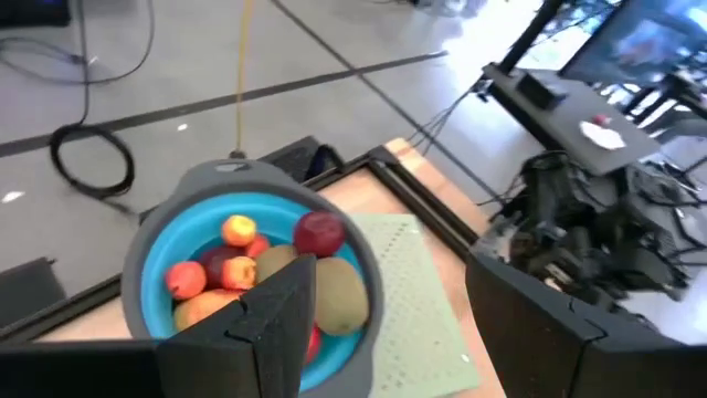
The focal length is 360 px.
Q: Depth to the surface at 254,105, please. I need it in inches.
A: about 83.4 inches
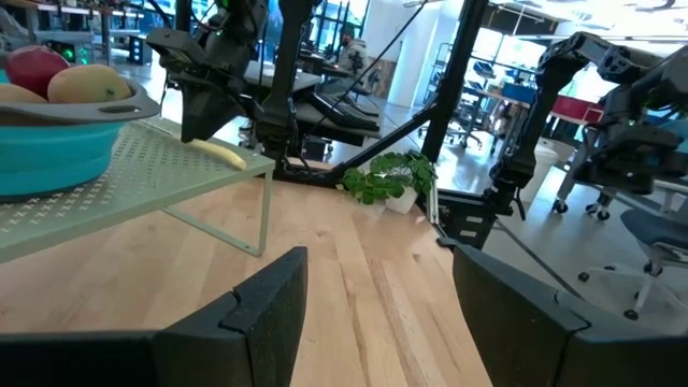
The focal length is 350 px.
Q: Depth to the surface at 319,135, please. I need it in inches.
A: about 46.7 inches
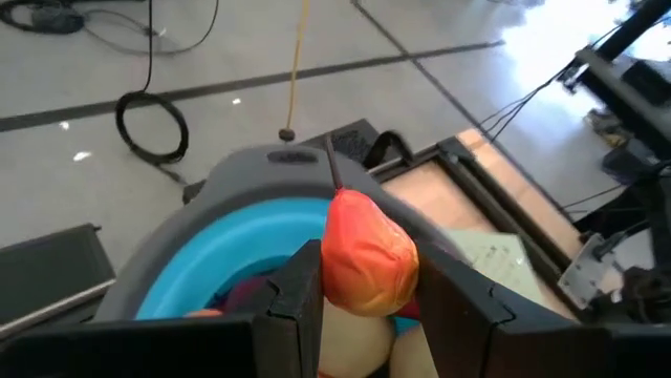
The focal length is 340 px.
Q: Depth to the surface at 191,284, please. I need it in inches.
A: about 7.0 inches
